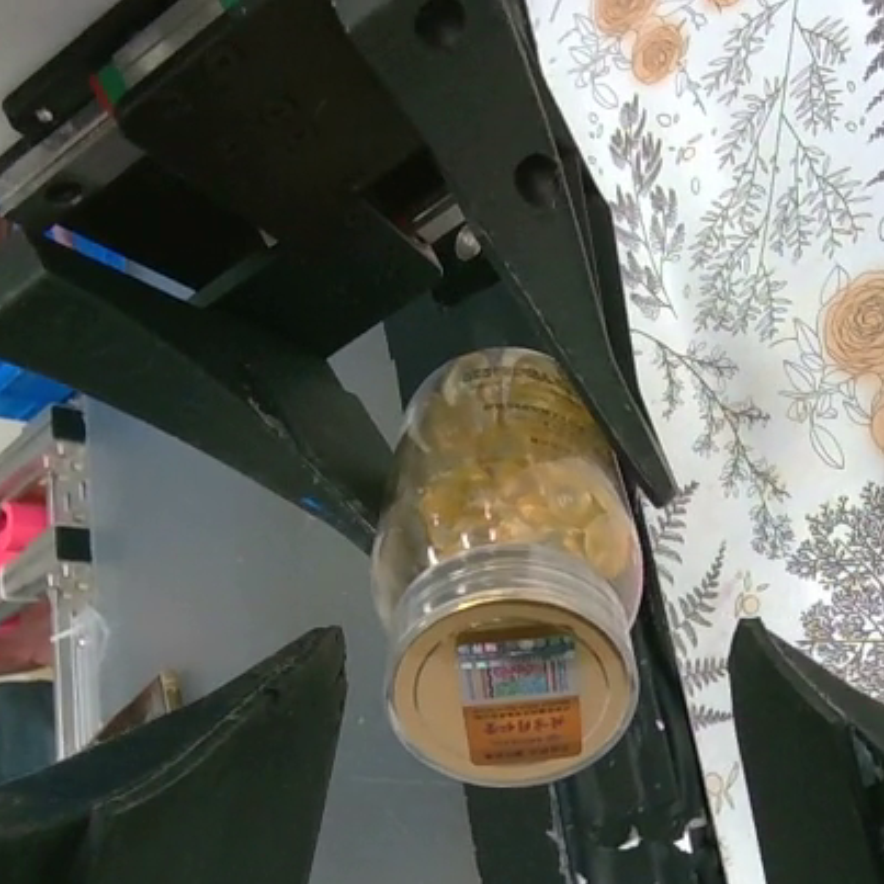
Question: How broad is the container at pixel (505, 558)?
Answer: around 4.9 cm

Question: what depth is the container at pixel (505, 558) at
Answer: around 13.2 cm

